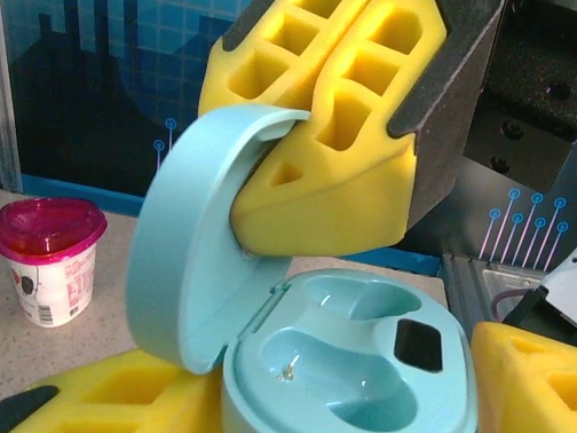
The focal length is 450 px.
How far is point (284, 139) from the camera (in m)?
0.083
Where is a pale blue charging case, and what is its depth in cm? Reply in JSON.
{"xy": [346, 367], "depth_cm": 7.6}
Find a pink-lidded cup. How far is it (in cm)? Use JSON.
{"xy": [48, 252], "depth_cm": 40.3}
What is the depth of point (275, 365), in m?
0.075
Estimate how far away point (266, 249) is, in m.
0.089
